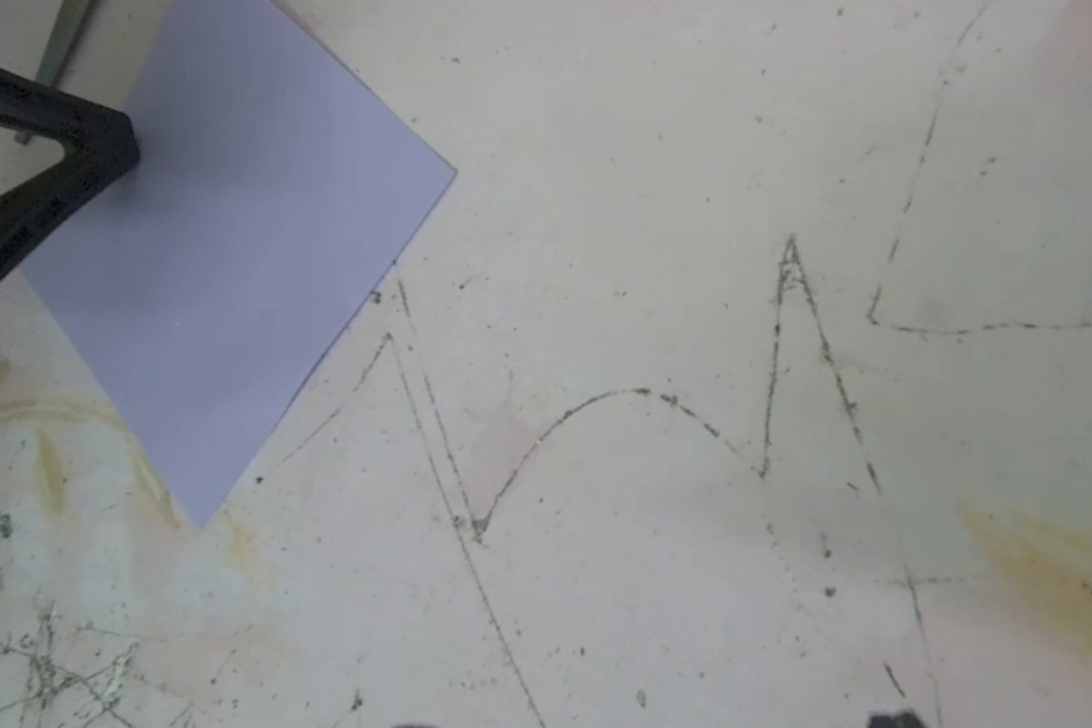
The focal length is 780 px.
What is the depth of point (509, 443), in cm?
19.4
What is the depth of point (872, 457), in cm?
16.6
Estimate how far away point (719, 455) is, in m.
0.176
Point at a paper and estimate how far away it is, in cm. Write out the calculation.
Pixel: (209, 272)
Endpoints: (99, 381), (330, 56)
Size in the image = √((330 - 99)² + (381 - 56)²) = 399 px
Real size ≈ 11.8 cm
Distance from the camera = focal length · real size / size in the image = 780 · 11.8 / 399 = 23.1 cm
